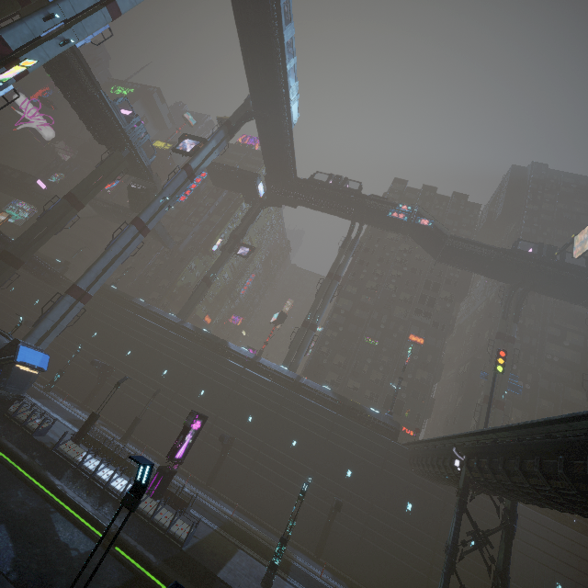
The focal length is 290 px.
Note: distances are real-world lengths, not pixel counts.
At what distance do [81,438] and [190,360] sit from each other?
16.6 m

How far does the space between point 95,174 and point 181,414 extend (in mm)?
30458

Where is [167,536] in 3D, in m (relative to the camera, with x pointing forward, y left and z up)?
(16.50, 7.09, -13.59)

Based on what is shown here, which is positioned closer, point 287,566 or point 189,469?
point 287,566

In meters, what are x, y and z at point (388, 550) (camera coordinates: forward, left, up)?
(26.33, -8.43, -23.00)

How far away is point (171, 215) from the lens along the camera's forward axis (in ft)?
208

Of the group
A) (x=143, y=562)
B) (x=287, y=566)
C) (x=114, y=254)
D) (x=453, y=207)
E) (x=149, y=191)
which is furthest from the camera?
(x=453, y=207)

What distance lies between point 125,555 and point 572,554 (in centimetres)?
3537

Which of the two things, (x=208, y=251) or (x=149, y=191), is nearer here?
(x=149, y=191)

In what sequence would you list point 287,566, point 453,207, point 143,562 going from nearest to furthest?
1. point 143,562
2. point 287,566
3. point 453,207

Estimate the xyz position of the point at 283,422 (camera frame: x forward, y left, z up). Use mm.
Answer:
(32219, 1158, -14045)

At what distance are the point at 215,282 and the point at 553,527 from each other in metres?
64.6

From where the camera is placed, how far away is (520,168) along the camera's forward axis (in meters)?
62.7

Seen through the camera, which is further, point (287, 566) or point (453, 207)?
point (453, 207)

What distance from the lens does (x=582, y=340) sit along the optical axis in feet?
146

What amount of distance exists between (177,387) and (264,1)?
42.2 m

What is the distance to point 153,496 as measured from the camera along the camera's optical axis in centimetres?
1855

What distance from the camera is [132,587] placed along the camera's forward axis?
1330 centimetres

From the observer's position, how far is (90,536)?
15.0 meters

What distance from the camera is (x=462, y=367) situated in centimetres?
5053

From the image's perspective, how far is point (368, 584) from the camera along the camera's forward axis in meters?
25.5

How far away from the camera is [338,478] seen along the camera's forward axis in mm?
29453

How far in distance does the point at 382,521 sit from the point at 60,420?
99.7 ft
